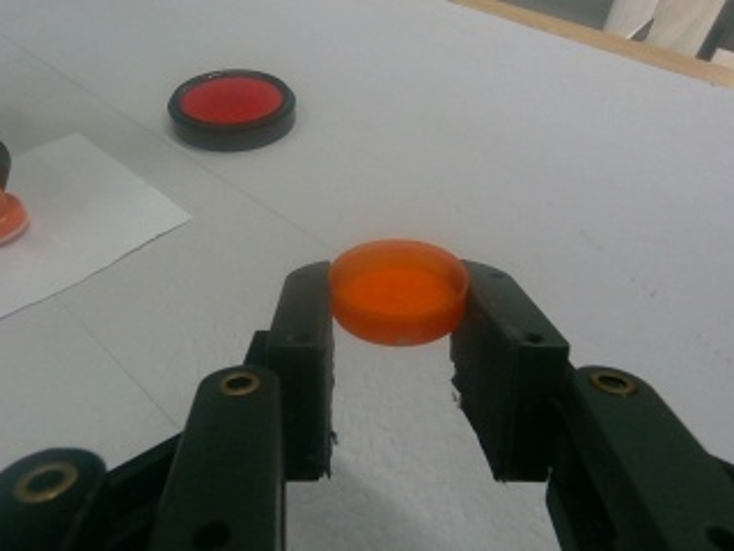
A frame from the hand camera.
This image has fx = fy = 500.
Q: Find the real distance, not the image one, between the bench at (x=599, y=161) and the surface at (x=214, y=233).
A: ~20.2 centimetres.
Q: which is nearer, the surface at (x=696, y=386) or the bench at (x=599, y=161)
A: The surface at (x=696, y=386).
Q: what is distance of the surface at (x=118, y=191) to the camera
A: ~23.0 centimetres.
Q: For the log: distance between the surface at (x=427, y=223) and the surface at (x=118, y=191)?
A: ~14.6 centimetres.
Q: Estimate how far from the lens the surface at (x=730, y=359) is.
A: ~18.4 centimetres.
